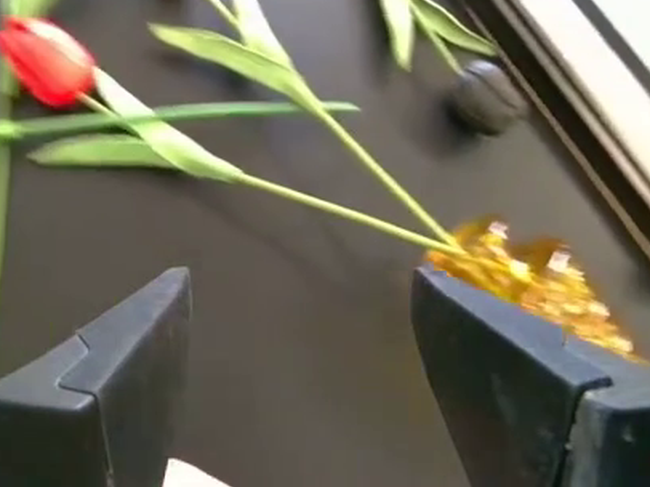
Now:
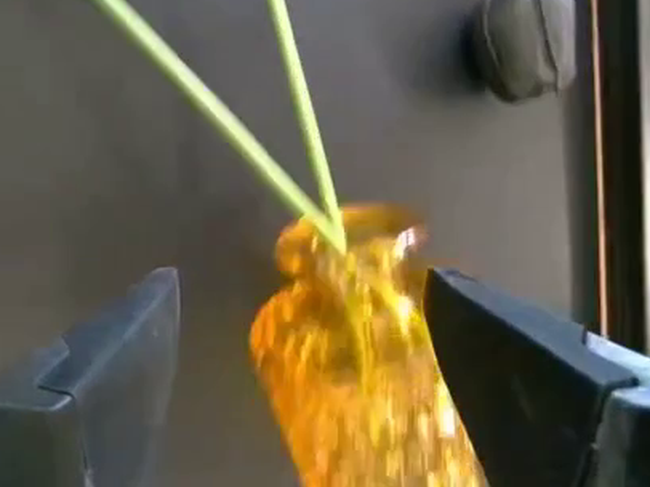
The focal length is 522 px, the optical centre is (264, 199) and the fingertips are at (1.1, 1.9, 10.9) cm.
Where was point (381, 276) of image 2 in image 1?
[499, 258]
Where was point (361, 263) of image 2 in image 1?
[482, 257]
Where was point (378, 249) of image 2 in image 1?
[486, 243]
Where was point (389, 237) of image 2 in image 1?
[487, 234]
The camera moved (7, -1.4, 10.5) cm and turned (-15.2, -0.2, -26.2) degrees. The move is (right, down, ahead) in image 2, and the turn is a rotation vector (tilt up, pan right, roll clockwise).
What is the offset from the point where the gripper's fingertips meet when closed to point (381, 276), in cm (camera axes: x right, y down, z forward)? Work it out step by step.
Same point in image 1: (499, 258)
Lens distortion: small
Without the rotation = (499, 258) rotated by (15.2, 0.2, 26.2) degrees = (478, 220)
Disparity in x = 478 - 381 = 97 px
Pixels from centre = 478 - 264 = 214 px
Depth = (focal length * move right - pixels from centre * move ahead) / disparity = (522 * 7 - 214 * 10.5) / 97 = (3654 - 2247) / 97 = 1407 / 97 = 14.5 cm
Right of the camera = (x - centre x) * depth / focal length = (381 - 264) * 14.5 / 522 = 3.2 cm
Down from the camera = (y - centre y) * depth / focal length = (276 - 199) * 14.5 / 522 = 2.1 cm
Offset = (right, down, depth) - fingertips = (3.2, 2.1, 14.5) - (1.1, 1.9, 10.9) = (2.1, 0.2, 3.6) cm
Between the fingers? no
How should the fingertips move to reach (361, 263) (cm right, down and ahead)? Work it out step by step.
Same point in image 1: (482, 257)
Lens distortion: small
Without the rotation = (482, 257) rotated by (15.2, 0.2, 26.2) degrees = (464, 212)
Disparity in x = 464 - 361 = 103 px
Pixels from centre = 464 - 264 = 200 px
Depth = (focal length * move right - pixels from centre * move ahead) / disparity = (522 * 7 - 200 * 10.5) / 103 = (3654 - 2100) / 103 = 1554 / 103 = 15.1 cm
Right of the camera = (x - centre x) * depth / focal length = (361 - 264) * 15.1 / 522 = 2.8 cm
Down from the camera = (y - centre y) * depth / focal length = (263 - 199) * 15.1 / 522 = 1.9 cm
Offset = (right, down, depth) - fingertips = (2.8, 1.9, 15.1) - (1.1, 1.9, 10.9) = (1.7, 0.0, 4.2) cm
Between the fingers? no
